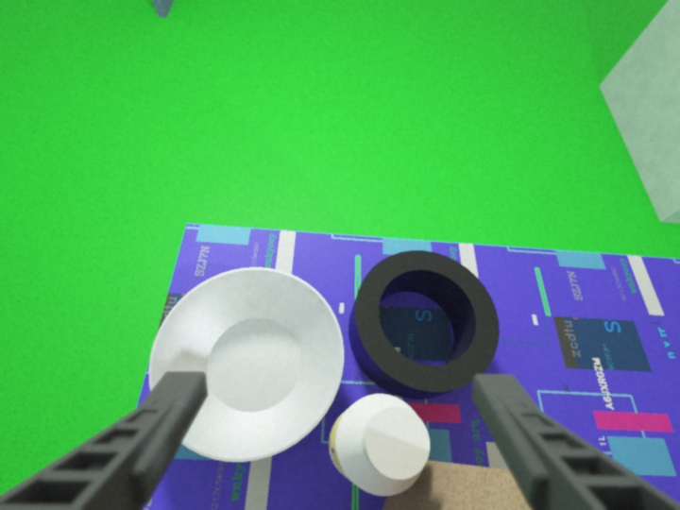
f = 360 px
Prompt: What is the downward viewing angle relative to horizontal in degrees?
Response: 62

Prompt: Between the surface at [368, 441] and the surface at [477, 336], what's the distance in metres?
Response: 0.142

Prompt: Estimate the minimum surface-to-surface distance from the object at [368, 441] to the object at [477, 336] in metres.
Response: 0.018

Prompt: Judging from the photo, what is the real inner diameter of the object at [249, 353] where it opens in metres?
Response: 0.134

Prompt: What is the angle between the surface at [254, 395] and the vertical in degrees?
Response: 90

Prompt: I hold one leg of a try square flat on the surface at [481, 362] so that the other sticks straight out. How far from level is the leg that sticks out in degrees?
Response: 90

